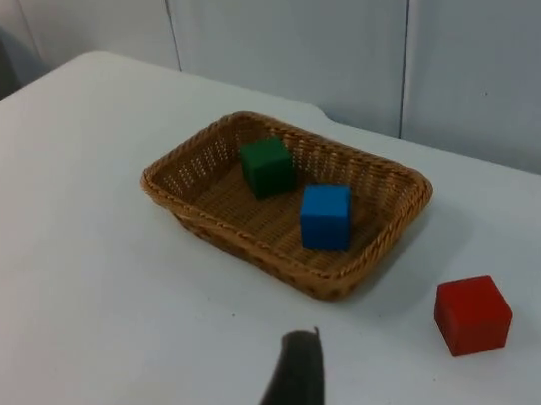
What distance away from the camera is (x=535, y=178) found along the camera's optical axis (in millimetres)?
739

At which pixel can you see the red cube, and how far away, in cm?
(471, 313), 53.0 cm

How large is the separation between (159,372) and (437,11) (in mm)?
513

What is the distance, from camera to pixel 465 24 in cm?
71.4

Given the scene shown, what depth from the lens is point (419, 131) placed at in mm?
839

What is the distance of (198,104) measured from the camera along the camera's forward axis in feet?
3.099

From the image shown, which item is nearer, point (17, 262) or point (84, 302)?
point (84, 302)

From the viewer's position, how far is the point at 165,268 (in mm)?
675

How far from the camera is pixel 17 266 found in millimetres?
700

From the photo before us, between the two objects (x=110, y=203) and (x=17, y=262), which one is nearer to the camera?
(x=17, y=262)

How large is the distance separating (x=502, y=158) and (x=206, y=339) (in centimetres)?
45.7

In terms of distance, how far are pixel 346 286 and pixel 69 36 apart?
820 millimetres

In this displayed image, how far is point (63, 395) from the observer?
56.1cm

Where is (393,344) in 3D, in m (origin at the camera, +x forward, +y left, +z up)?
(0.571, -0.115, -0.134)

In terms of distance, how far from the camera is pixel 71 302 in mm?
649

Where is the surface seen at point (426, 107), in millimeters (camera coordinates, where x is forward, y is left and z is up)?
(811, -208, 126)

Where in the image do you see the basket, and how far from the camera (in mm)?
(253, 241), 601 mm

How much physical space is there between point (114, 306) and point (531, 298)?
1.384ft
